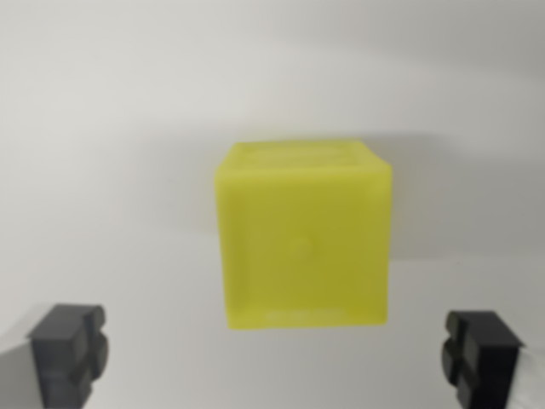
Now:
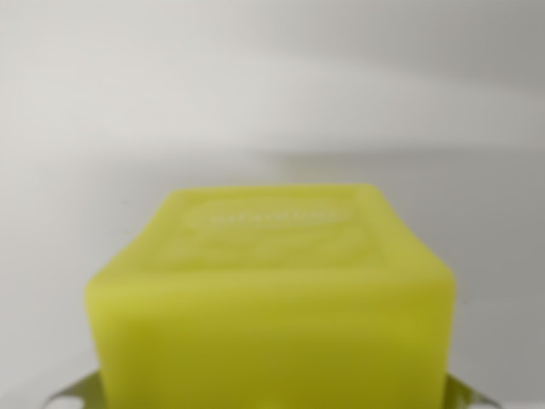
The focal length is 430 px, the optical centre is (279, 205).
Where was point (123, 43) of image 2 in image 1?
[171, 46]
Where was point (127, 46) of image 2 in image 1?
[173, 48]
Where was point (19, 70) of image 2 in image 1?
[82, 69]
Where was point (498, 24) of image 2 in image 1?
[481, 26]
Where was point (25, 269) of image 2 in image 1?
[83, 239]
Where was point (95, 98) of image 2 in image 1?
[146, 92]
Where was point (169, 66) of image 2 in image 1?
[208, 64]
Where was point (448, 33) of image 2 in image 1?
[439, 34]
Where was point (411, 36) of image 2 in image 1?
[409, 37]
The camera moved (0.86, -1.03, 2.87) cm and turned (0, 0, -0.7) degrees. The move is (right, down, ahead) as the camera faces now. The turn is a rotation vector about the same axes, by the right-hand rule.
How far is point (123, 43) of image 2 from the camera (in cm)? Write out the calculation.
In image 1: (171, 46)
Lens distortion: small
Corrected for the turn = (171, 46) rotated by (0, 0, 0.7) degrees = (173, 45)
Shift in x = 173 − 123 = 50 px
Pixels from centre = 173 − 279 = -106 px
Depth = (focal length × move right − pixels from centre × move ahead) / shift = (430 × 0.86 − (-106) × 2.87) / 50 = (369.8 − (-304.22)) / 50 = 674.02 / 50 = 13.5 cm
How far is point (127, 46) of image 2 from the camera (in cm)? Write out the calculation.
In image 1: (173, 48)
Lens distortion: small
Corrected for the turn = (173, 48) rotated by (0, 0, 0.7) degrees = (175, 47)
Shift in x = 175 − 127 = 48 px
Pixels from centre = 175 − 279 = -104 px
Depth = (focal length × move right − pixels from centre × move ahead) / shift = (430 × 0.86 − (-104) × 2.87) / 48 = (369.8 − (-298.48)) / 48 = 668.28 / 48 = 13.9 cm
